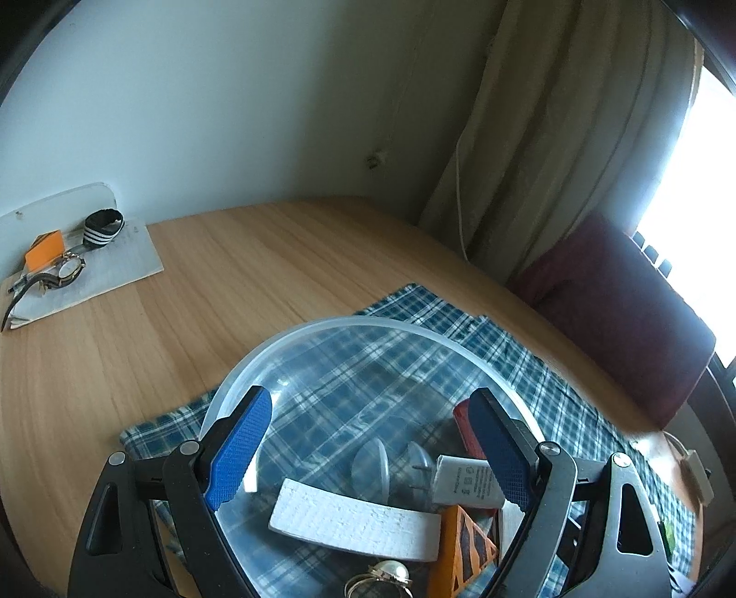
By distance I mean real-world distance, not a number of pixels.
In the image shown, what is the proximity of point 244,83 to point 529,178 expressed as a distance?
601mm

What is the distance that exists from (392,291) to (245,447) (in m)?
0.258

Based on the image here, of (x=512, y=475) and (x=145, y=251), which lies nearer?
(x=512, y=475)

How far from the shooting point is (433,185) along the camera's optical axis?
2.252ft

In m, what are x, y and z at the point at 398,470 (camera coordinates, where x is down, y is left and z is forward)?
(0.100, -0.019, 0.157)

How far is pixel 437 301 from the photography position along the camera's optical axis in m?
0.337

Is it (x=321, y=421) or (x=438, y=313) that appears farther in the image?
(x=438, y=313)

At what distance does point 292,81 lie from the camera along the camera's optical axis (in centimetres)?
30.3

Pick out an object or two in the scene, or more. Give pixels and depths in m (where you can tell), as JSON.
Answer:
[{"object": "white charger", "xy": [465, 481], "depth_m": 0.128}, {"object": "orange wedge", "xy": [465, 552]}, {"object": "white strip", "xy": [354, 525], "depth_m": 0.110}]

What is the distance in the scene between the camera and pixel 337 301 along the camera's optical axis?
0.901ft

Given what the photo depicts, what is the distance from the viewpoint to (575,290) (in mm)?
461

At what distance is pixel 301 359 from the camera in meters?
0.203

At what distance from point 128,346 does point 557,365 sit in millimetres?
477

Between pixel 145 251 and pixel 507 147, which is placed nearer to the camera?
pixel 145 251

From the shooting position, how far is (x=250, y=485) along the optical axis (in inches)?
4.73

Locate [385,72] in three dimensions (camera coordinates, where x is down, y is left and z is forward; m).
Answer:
(-0.442, -0.033, 0.386)

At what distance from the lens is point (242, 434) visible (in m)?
0.083

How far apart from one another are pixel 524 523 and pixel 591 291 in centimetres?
57.4
